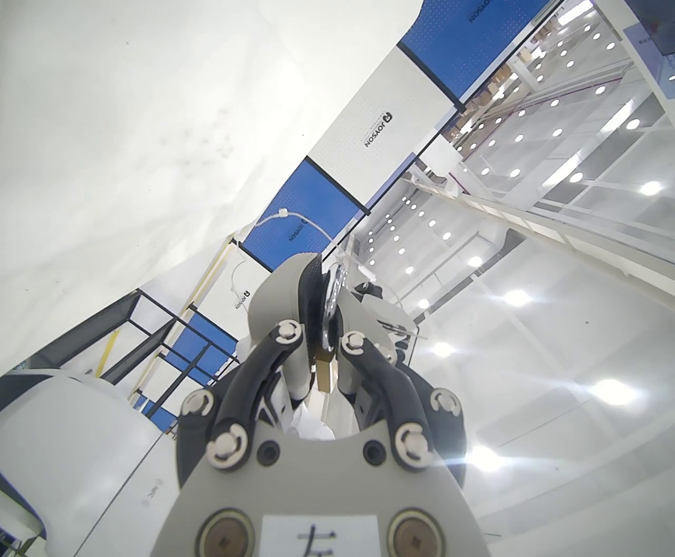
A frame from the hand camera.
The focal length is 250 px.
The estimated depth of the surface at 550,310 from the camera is 5.91 meters.
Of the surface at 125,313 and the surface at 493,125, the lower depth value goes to the surface at 125,313.
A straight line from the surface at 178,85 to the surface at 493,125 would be 13.92 meters long.
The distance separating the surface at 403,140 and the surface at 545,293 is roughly 6.20 meters.
